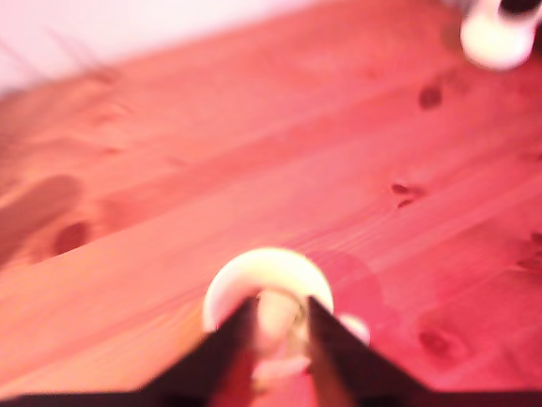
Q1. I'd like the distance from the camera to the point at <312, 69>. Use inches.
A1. 20.6 inches

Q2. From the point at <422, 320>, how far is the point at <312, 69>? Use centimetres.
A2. 32.0 centimetres

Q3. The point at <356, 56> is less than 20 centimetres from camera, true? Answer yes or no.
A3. no

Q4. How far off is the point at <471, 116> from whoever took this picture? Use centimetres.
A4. 48.3 centimetres

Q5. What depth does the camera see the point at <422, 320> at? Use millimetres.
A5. 350 millimetres

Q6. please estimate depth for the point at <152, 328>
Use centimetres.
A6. 34.0 centimetres

